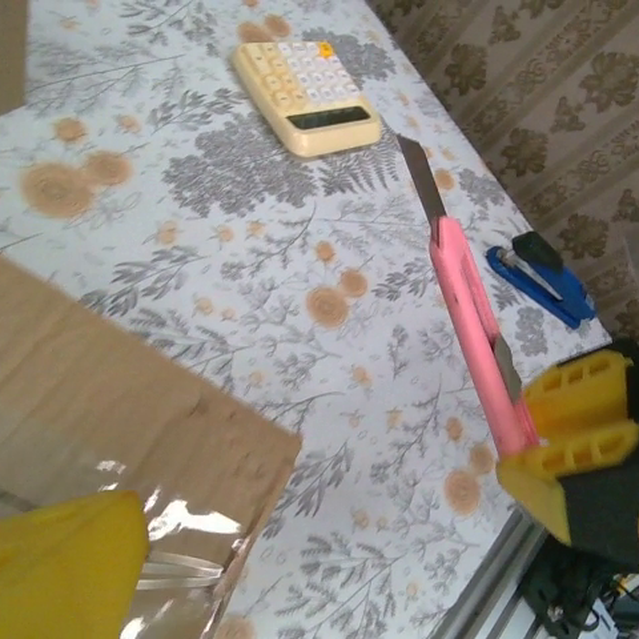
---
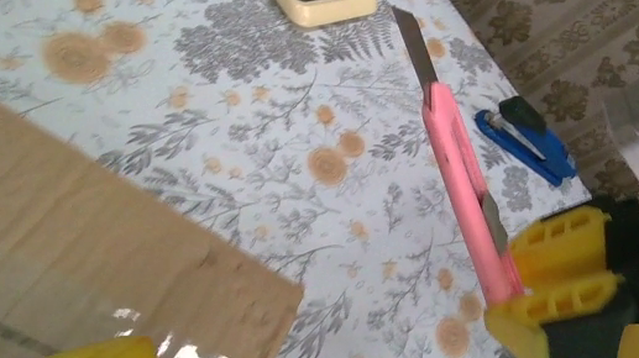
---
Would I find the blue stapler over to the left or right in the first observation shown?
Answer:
right
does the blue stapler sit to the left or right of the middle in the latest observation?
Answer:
right
